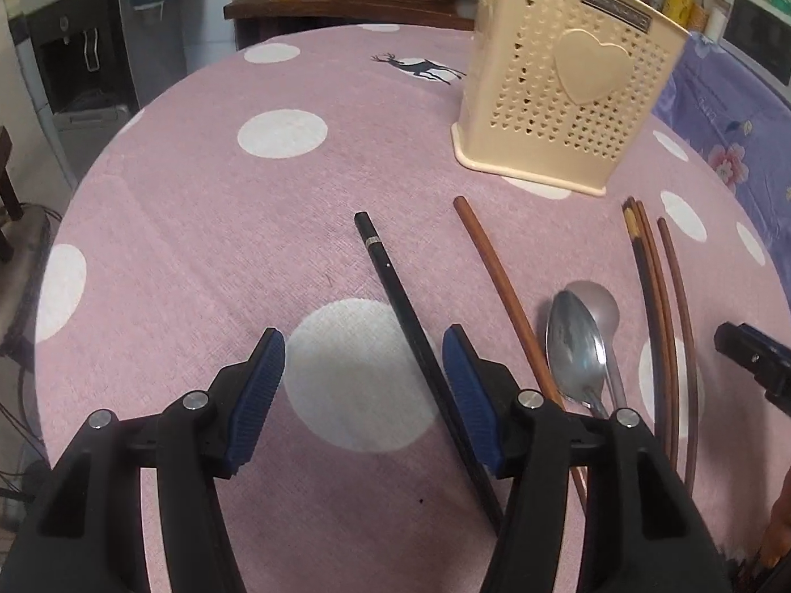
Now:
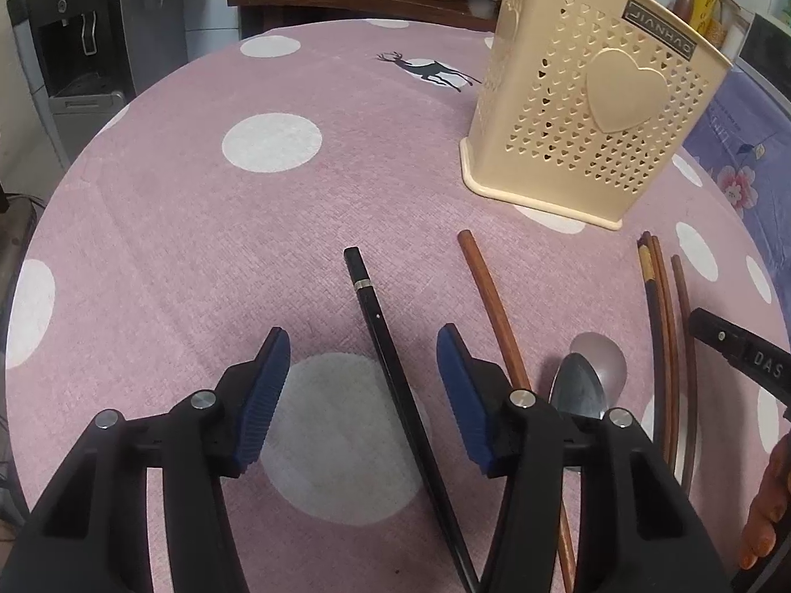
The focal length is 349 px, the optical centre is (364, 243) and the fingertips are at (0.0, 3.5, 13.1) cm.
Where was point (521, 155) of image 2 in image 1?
[505, 130]
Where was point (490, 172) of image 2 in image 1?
[478, 147]
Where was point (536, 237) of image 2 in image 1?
[524, 201]
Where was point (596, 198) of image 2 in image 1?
[578, 167]
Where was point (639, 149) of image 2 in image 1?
[612, 118]
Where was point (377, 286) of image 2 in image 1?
[385, 243]
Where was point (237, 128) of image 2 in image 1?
[249, 123]
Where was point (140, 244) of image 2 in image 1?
[167, 223]
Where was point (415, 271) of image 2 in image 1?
[418, 231]
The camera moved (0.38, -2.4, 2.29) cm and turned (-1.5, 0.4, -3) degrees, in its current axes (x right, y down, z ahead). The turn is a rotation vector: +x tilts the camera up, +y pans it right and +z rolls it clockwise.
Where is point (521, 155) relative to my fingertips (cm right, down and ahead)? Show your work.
In image 1: (505, 130)
Lens distortion: too large to triangulate
Depth by eye ≈ 18.5 cm
Right of the camera ≈ 9.3 cm
Down from the camera ≈ -5.2 cm
Offset = (right, down, depth) − fingertips = (9.3, -5.2, 18.5) − (0.0, 3.5, 13.1) = (9.3, -8.7, 5.4) cm
Between the fingers? no
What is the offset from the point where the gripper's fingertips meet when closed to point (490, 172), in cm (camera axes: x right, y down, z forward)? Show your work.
In image 1: (478, 147)
Lens distortion: small
Corrected for the turn = (478, 147) rotated by (1.5, -0.4, 3) degrees = (481, 143)
Disparity in y = 143 − 172 = -29 px
Pixels from centre = 143 − 243 = -100 px
Depth = (focal length × move down − pixels from centre × move ahead) ÷ disparity = (349 × (-2.4) − (-100) × 2.29) ÷ (-29) = (-837.6 − (-229)) ÷ (-29) = -608.6 ÷ (-29) = 21.0 cm
Right of the camera ≈ 8.1 cm
Down from the camera ≈ -4.6 cm
Offset = (right, down, depth) − fingertips = (8.1, -4.6, 21.0) − (0.0, 3.5, 13.1) = (8.1, -8.1, 7.9) cm
Between the fingers? no
